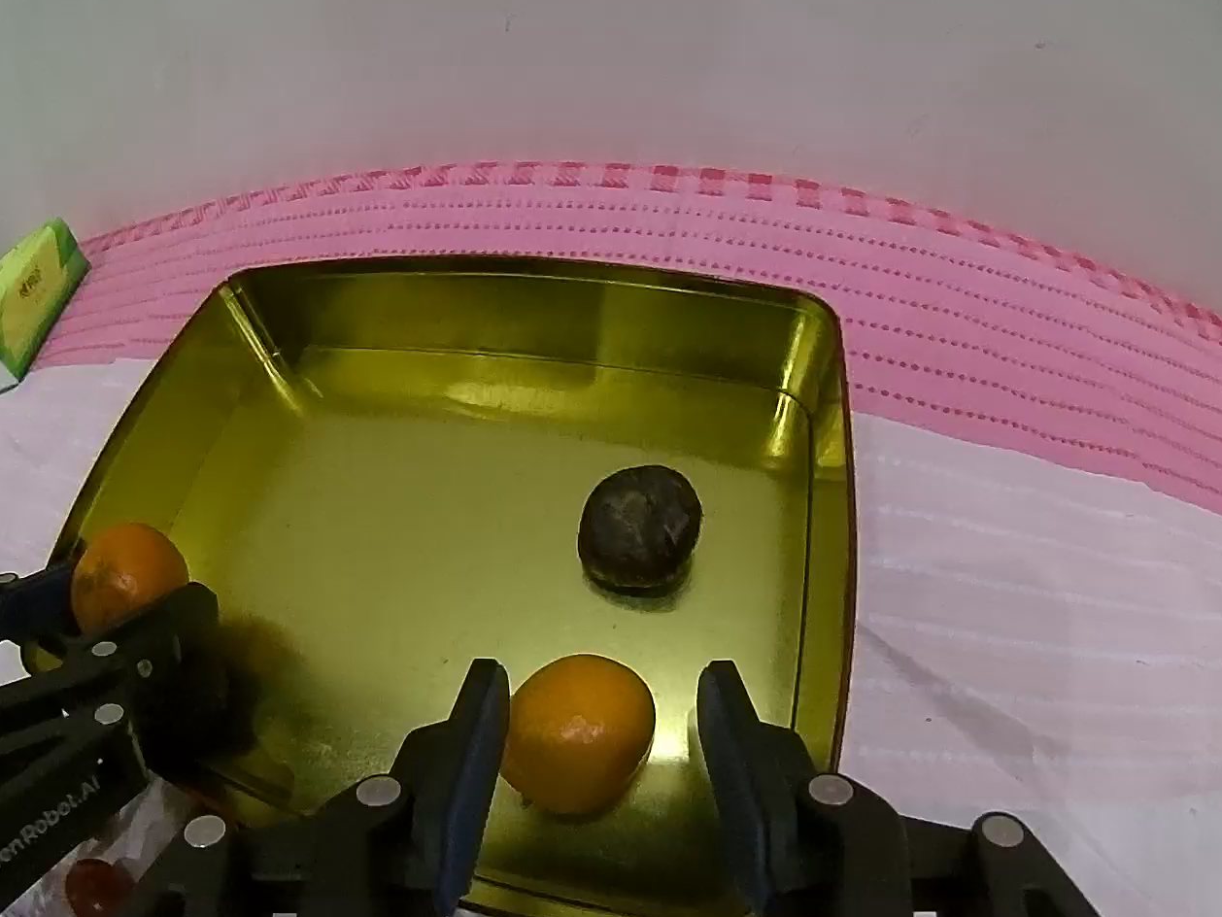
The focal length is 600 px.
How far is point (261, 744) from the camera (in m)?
0.157
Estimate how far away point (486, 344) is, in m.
0.222
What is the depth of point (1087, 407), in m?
0.200
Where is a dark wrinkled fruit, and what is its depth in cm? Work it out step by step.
Position in the image: (640, 524)
Edges: (624, 592), (653, 465)
Size in the image = sqrt((653 - 624)^2 + (592 - 465)^2) = 130 px
Physical size ≈ 3.6 cm
Distance = focal length * physical size / size in the image = 600 * 3.6 / 130 = 16.6 cm
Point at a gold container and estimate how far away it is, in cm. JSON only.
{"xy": [370, 454], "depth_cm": 20.8}
